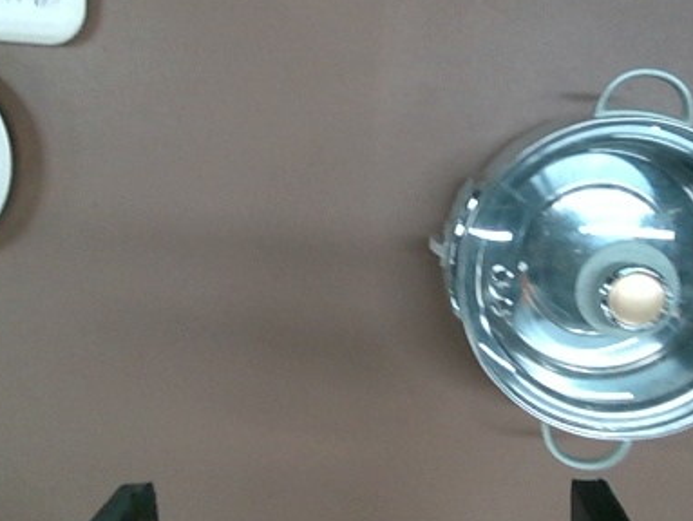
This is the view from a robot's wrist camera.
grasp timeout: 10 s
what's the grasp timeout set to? 10 s
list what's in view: A shiny lidded pot, parts of two white objects at the left edge, two dark gripper fingertips and a brown surface.
Find the depth of point 132,228. Use cm. Maybe 69.9 cm.
Could you check which is nearer to the camera, the lidded pot located at 625,281 or point 353,507? That's the lidded pot located at 625,281.
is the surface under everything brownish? Yes, it's brownish
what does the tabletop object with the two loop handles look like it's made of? It looks like shiny metal, probably steel, with a clear see-through lid.
